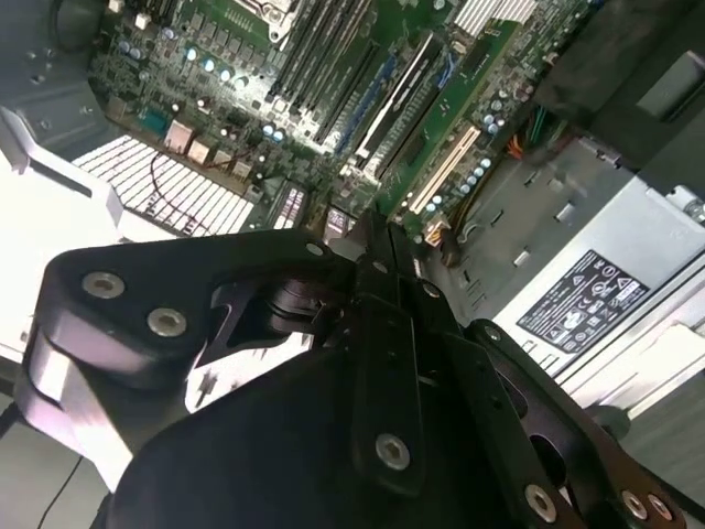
(1) Hey, which is nearer the camera, the surface at (291, 292) or the surface at (582, 344)?
Solution: The surface at (291, 292).
(2) Hey, which is nearer the camera, the surface at (451, 144) or the surface at (139, 435)?
Solution: The surface at (139, 435).
(3) Hey, which is nearer the camera, the surface at (390, 138) or the surface at (686, 456)?
Solution: The surface at (390, 138).
(4) Quick check: how far is the surface at (582, 344) from the surface at (291, 292)?
Solution: They're about 24.0 centimetres apart.
(5) what depth is the surface at (557, 336) at
Solution: I'd estimate 27.9 centimetres.
(6) Please determine how far apart the surface at (686, 456) and the surface at (139, 435) are.
Solution: 252.0 centimetres or so.
(7) I need the actual distance from the surface at (451, 144) to the surface at (390, 138), not the on-screen one.
Solution: About 5.0 centimetres, straight-line.
